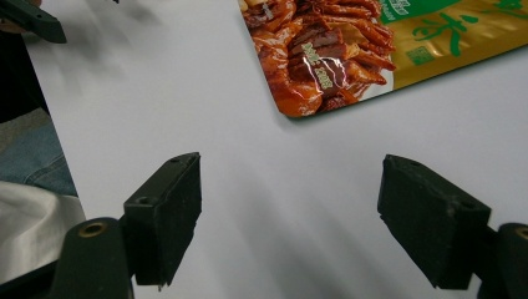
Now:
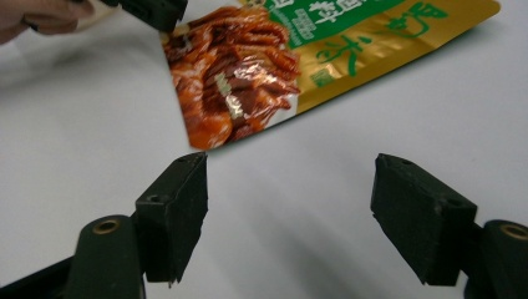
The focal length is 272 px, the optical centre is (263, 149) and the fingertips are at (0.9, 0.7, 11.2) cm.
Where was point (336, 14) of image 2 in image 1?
out of view
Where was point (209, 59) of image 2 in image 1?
[294, 28]
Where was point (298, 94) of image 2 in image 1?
[393, 70]
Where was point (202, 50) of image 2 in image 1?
[285, 19]
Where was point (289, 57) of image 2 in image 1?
[382, 32]
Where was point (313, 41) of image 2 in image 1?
[408, 17]
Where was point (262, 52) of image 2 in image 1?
[352, 25]
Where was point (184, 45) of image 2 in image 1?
[264, 14]
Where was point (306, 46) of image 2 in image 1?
[401, 22]
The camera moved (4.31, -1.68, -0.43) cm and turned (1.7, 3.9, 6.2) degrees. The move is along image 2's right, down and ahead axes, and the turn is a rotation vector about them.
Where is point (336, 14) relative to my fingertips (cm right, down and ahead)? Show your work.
In image 1: out of view, so can't triangulate
Depth by eye ≈ 22.3 cm
Right of the camera = (x − centre x) × depth ÷ focal length = (336 − 263) × 22.3 ÷ 272 = 6.0 cm
Down from the camera = (y − centre y) × depth ÷ focal length = (14 − 149) × 22.3 ÷ 272 = -11.1 cm
Offset = (right, down, depth) − fingertips = (6.0, -11.1, 22.3) − (0.9, 0.7, 11.2) = (5.1, -11.8, 11.1) cm
Is that point where the fingertips would close? no
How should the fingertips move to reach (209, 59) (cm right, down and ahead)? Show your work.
In image 1: (294, 28)
Lens distortion: small
Without the rotation = (294, 28) rotated by (-1.7, -3.9, -6.2) degrees = (263, 36)
Disparity in x = 263 − 209 = 54 px
Pixels from centre = 263 − 263 = 0 px
Depth = (focal length × move right − pixels from centre × move ahead) ÷ disparity = (272 × 4.31 − 0 × (-0.43)) ÷ 54 = (1172.32 − 0) ÷ 54 = 1172.32 ÷ 54 = 21.7 cm
Right of the camera = (x − centre x) × depth ÷ focal length = (209 − 263) × 21.7 ÷ 272 = -4.3 cm
Down from the camera = (y − centre y) × depth ÷ focal length = (59 − 149) × 21.7 ÷ 272 = -7.2 cm
Offset = (right, down, depth) − fingertips = (-4.3, -7.2, 21.7) − (0.9, 0.7, 11.2) = (-5.2, -7.9, 10.5) cm
Is that point where the fingertips would close? no
